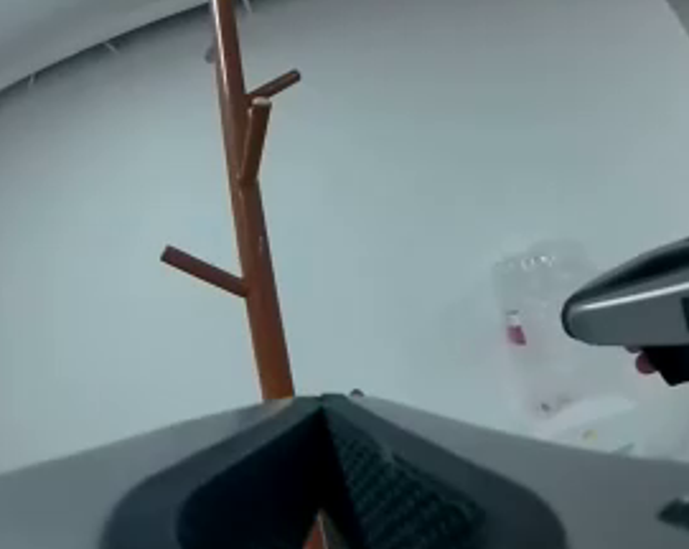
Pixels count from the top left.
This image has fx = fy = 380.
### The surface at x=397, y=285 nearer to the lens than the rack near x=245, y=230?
No

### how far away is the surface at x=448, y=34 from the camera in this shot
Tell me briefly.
Approximately 140 cm.

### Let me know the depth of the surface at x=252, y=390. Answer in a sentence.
I'd estimate 131 cm.

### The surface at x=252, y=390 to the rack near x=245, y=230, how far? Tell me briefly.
107 cm

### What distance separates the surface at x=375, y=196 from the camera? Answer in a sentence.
I'd estimate 135 cm.

